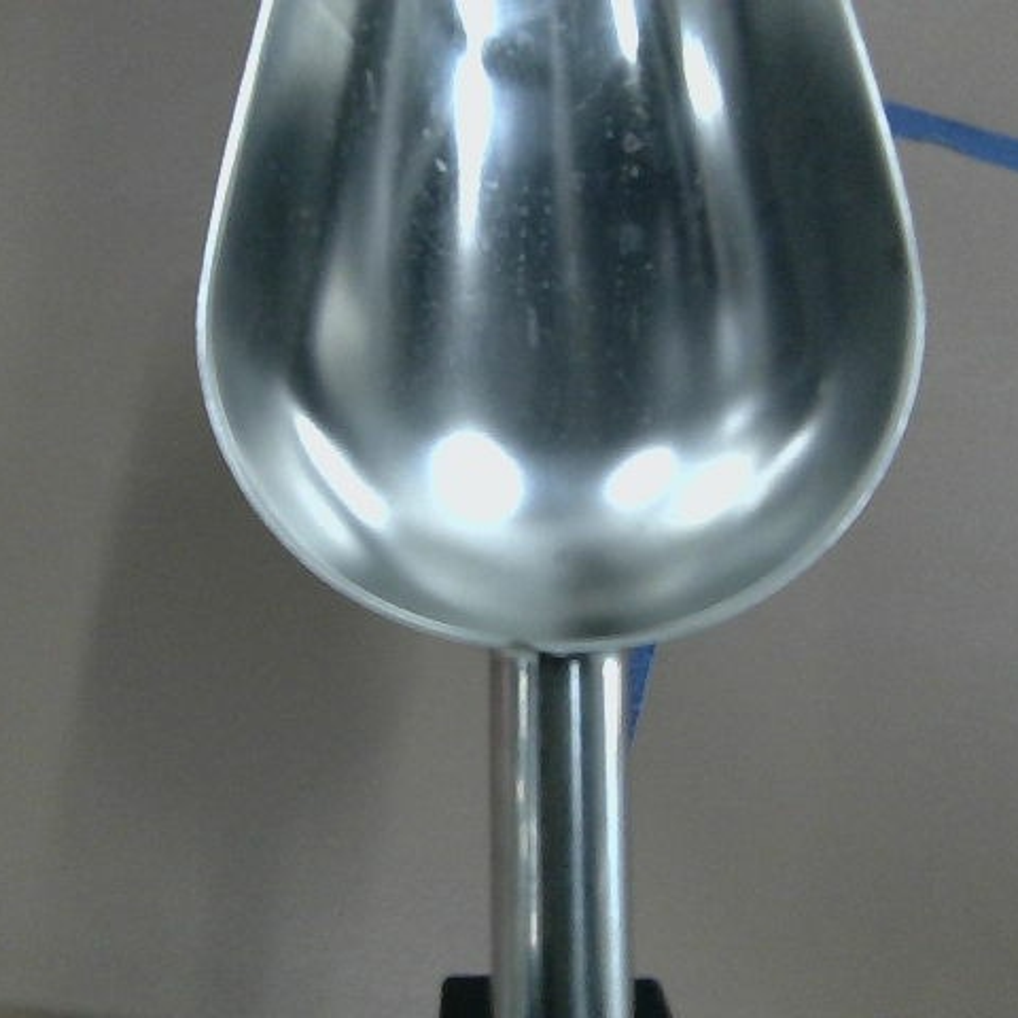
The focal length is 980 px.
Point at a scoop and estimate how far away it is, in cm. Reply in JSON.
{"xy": [563, 308], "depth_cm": 15.1}
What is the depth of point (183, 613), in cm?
29.9
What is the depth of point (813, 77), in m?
0.16
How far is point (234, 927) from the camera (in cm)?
30.8
